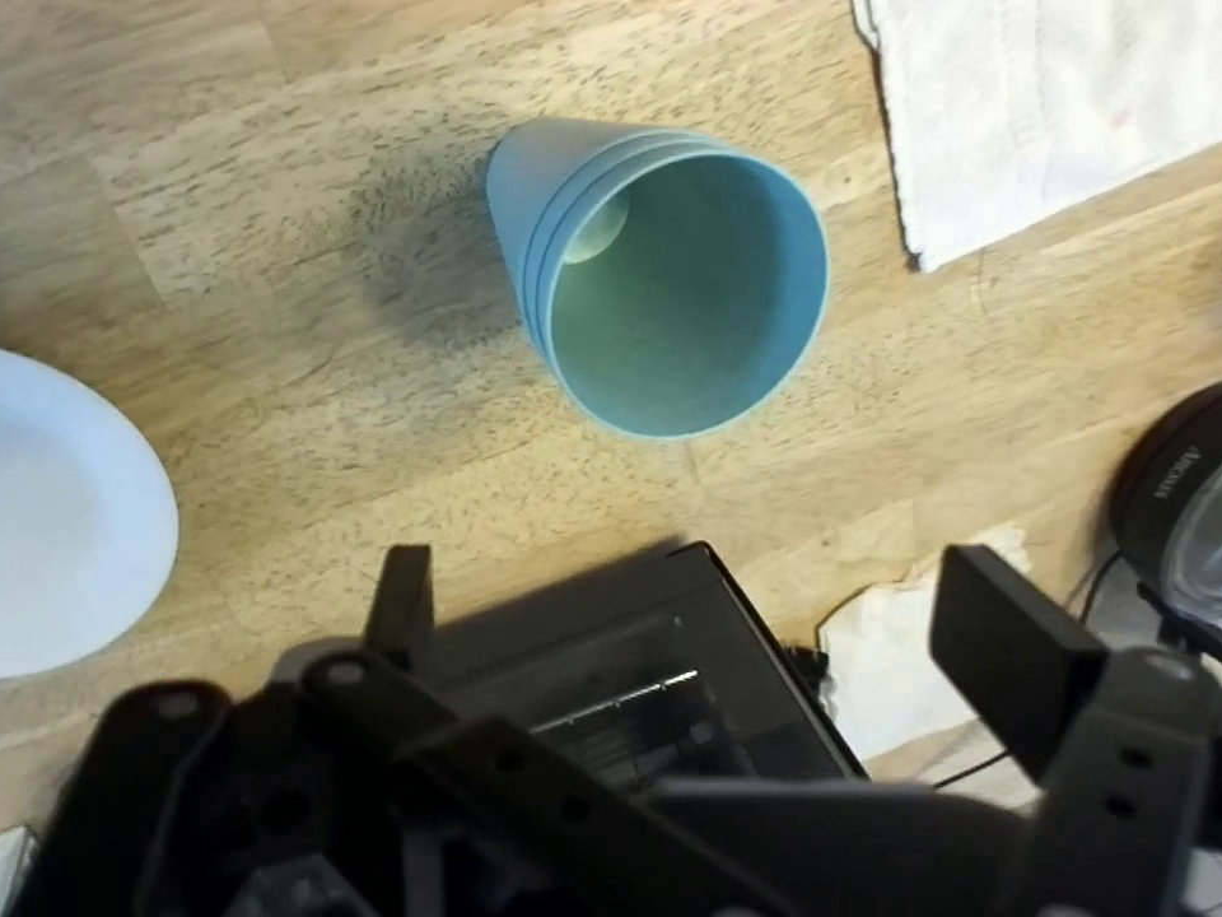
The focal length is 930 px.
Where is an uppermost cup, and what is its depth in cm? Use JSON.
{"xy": [703, 298], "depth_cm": 33.6}
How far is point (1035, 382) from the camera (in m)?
0.531
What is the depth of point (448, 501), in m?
0.477
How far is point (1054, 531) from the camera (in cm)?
59.6
